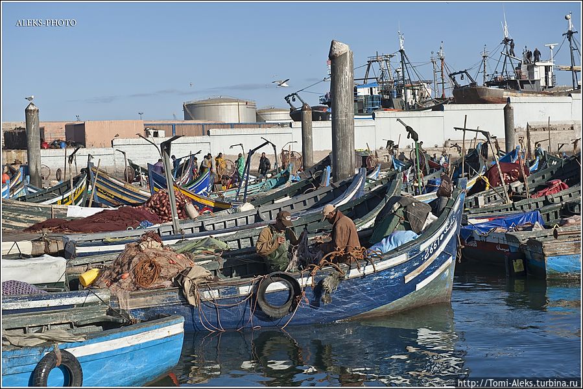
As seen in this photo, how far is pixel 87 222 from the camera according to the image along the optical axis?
1623 cm

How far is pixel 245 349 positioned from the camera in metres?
10.4

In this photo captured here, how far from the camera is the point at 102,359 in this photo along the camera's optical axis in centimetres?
806

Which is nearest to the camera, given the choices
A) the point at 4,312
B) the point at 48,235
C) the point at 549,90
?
the point at 4,312

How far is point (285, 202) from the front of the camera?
1711cm

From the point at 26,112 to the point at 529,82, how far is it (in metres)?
42.9

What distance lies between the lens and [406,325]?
11.3 m

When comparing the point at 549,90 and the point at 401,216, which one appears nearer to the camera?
the point at 401,216

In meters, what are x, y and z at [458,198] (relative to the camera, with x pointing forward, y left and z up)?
(12.57, -3.08, -0.08)

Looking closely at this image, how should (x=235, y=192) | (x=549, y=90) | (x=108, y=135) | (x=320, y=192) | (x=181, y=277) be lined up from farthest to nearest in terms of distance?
(x=549, y=90)
(x=108, y=135)
(x=235, y=192)
(x=320, y=192)
(x=181, y=277)

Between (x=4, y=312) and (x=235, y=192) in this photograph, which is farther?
(x=235, y=192)

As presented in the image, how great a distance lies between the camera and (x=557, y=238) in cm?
1430

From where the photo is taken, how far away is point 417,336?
10.8 m

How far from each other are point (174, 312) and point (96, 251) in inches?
124

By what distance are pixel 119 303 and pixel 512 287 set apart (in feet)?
26.8

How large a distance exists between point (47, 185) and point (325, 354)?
25112mm

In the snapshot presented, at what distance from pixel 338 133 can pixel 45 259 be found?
8970mm

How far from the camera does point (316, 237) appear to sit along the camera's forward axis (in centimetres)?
1338

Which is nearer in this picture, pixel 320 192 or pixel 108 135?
pixel 320 192

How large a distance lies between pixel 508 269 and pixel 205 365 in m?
8.15

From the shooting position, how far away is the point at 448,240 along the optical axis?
12086 millimetres

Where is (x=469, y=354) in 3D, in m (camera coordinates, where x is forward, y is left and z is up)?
(9.82, -2.55, -2.31)

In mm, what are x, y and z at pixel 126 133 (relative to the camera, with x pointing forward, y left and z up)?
(40000, 9676, 3548)
